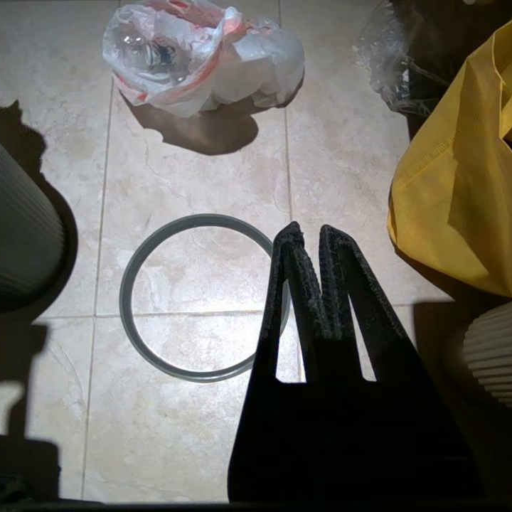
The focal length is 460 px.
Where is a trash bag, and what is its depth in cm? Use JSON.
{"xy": [195, 57], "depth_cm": 62.4}
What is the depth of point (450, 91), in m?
0.616
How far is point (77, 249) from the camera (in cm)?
81.5
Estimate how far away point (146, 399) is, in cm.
72.7
